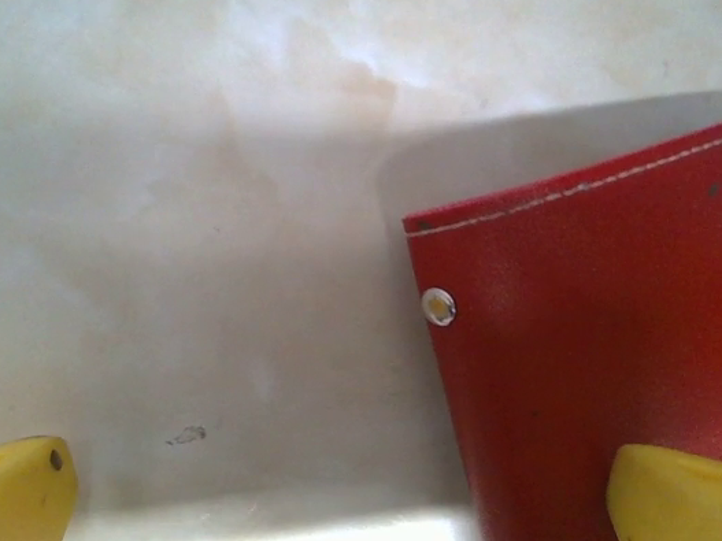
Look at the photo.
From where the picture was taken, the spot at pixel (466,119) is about 105 mm away.
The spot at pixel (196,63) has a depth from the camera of 94 mm.
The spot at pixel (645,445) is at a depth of 96 mm.
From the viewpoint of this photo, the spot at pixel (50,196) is 92 mm away.
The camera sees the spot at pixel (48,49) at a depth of 89 mm.
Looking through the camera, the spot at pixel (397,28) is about 101 mm away.
